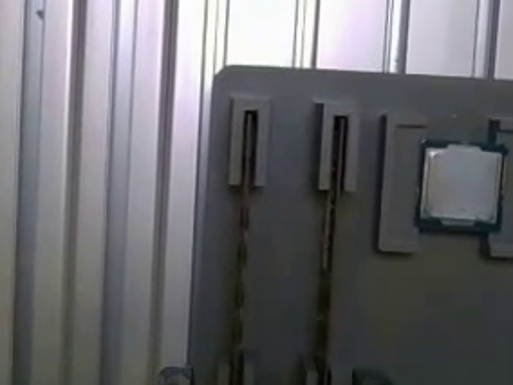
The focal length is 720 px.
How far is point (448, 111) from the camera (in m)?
0.301
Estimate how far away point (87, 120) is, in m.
0.310
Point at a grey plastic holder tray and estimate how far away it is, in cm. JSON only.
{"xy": [465, 315], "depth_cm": 30.8}
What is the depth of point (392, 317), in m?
0.309
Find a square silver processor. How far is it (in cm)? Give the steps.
Position in the image: (461, 196)
Edge pixels: (420, 184), (502, 188)
Apparent size = sqrt((502 - 420)**2 + (188 - 184)**2) = 82 px
True size ~ 3.4 cm
Depth = focal length * true size / apparent size = 720 * 3.4 / 82 = 29.9 cm
